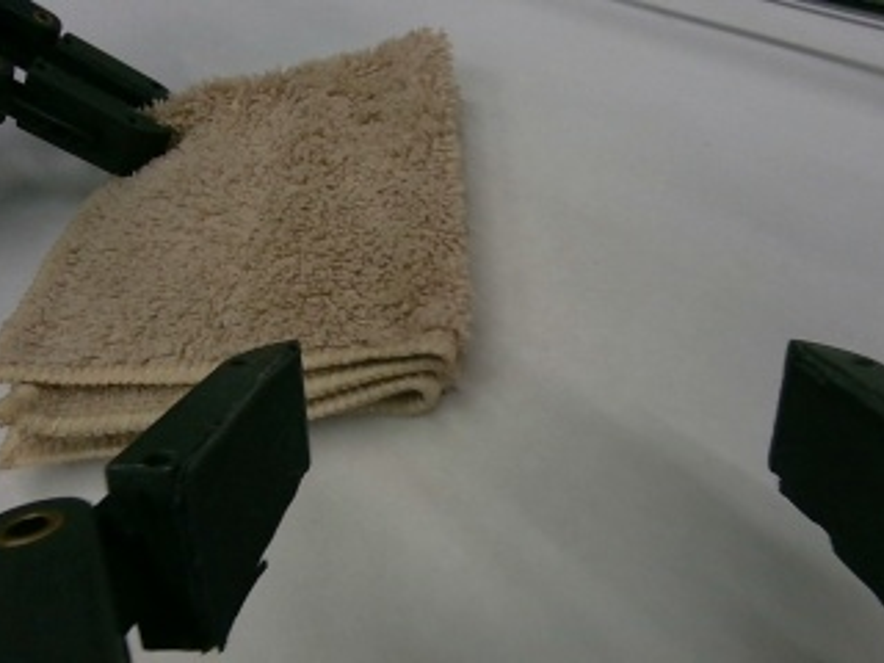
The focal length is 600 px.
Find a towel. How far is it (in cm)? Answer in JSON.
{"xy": [280, 236], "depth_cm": 16.7}
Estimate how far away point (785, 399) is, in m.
0.091
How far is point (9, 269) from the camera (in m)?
0.207
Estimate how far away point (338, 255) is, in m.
0.160
